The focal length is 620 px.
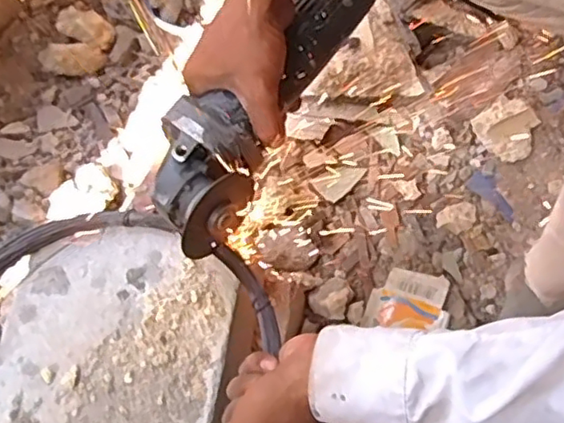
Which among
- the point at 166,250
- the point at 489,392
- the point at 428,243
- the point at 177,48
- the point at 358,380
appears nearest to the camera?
the point at 489,392

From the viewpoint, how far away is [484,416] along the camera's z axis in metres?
0.334

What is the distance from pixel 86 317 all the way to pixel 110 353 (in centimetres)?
4.2

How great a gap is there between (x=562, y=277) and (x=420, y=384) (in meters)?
0.116

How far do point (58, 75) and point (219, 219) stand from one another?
0.431m

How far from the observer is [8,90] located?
0.820 metres

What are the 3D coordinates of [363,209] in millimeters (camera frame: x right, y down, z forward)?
(91, -1, 683)

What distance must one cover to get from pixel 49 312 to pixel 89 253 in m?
0.060

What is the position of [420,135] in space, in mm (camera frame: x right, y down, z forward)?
(162, -86, 712)

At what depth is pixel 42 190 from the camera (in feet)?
2.484

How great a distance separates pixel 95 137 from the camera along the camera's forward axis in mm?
794

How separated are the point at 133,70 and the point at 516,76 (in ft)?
1.557

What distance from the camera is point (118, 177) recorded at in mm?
762

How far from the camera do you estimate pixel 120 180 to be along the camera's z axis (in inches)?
29.65

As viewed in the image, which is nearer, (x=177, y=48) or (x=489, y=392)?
(x=489, y=392)

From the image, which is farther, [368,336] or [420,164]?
[420,164]

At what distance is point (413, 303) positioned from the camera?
603mm

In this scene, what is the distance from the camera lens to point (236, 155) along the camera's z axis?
0.494m

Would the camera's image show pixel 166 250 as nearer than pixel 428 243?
Yes

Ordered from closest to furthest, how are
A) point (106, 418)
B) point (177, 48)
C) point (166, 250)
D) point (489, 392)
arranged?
point (489, 392)
point (106, 418)
point (166, 250)
point (177, 48)

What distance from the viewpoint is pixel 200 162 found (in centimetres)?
49.3

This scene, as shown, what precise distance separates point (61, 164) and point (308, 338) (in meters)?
0.459

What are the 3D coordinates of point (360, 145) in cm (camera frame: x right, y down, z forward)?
(9.2, -7.5, 71.7)
